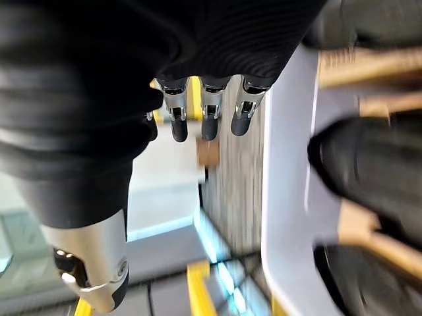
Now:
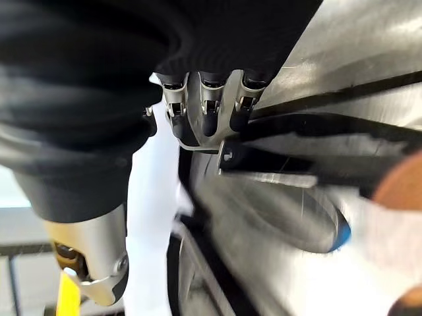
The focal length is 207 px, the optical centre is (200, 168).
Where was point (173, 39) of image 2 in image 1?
on the gripper
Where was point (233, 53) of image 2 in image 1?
on the gripper
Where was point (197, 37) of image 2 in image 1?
on the gripper
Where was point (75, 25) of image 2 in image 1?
on the gripper
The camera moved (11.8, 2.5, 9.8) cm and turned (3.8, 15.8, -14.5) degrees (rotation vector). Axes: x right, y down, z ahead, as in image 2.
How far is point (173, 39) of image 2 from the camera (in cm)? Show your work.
In image 1: it moves with the camera, so can't triangulate
Estimated depth ≈ 6.0 cm
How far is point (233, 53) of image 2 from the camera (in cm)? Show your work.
In image 1: it moves with the camera, so can't triangulate
Estimated depth ≈ 7.6 cm
